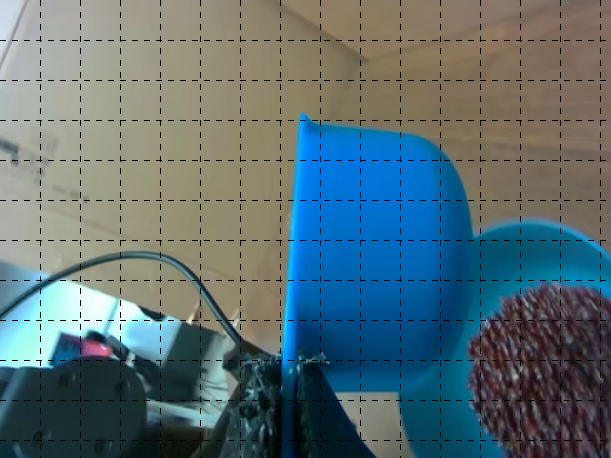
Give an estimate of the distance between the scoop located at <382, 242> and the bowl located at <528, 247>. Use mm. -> 207 mm
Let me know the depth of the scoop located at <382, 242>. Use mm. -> 101 mm
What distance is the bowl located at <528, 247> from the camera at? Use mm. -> 266 mm
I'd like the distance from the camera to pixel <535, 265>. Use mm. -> 279 mm
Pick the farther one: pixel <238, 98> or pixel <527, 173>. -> Pixel <238, 98>
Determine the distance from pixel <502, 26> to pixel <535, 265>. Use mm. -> 391 mm
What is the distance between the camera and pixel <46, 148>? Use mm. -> 933 mm
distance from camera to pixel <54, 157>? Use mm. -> 940 mm
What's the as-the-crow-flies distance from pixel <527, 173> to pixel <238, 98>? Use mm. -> 722 mm
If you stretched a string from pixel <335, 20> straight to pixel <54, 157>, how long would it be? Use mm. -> 700 mm
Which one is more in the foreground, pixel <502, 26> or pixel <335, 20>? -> Pixel <502, 26>
